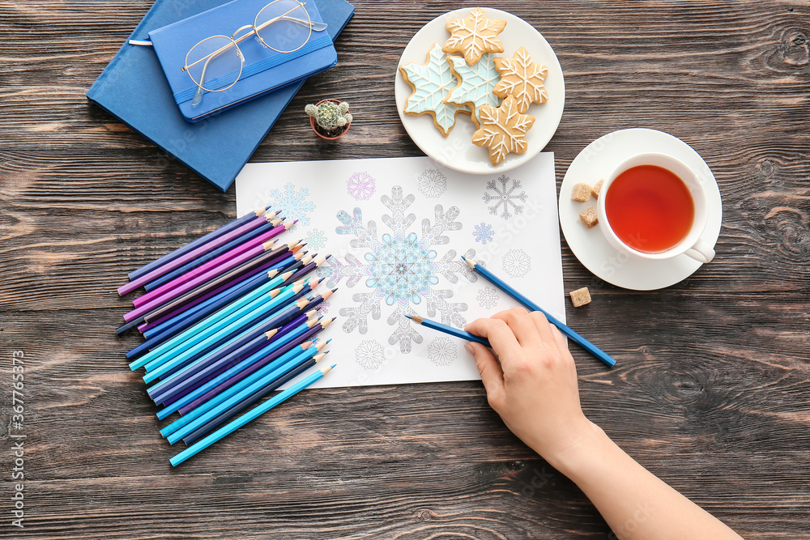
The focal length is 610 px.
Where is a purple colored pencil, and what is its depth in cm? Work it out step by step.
Pixel: (195, 282)
Endpoints: (124, 318), (271, 244)
Size in pixels = √((271 - 124)² + (318 - 244)²) = 165 px
True size ≈ 14.7 cm
Depth = focal length · true size / size in pixels = 610 · 14.7 / 165 = 54.3 cm
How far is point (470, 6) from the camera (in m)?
0.578
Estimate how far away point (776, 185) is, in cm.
58.2
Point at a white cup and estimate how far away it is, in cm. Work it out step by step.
Pixel: (697, 198)
Endpoints: (614, 168), (714, 253)
Size in pixels = √((714 - 614)² + (253 - 168)²) = 131 px
True size ≈ 11.3 cm
Depth = focal length · true size / size in pixels = 610 · 11.3 / 131 = 52.6 cm
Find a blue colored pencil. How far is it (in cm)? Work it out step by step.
Pixel: (216, 337)
Endpoints: (143, 377), (302, 285)
Size in pixels = √((302 - 143)² + (377 - 285)²) = 184 px
True size ≈ 16.3 cm
Depth = focal length · true size / size in pixels = 610 · 16.3 / 184 = 54.0 cm
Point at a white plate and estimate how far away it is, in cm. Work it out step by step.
Pixel: (465, 125)
Endpoints: (413, 140), (554, 54)
Size in pixels = √((554 - 413)² + (140 - 54)²) = 165 px
True size ≈ 15.1 cm
Depth = focal length · true size / size in pixels = 610 · 15.1 / 165 = 55.8 cm
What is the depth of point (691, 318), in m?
0.571
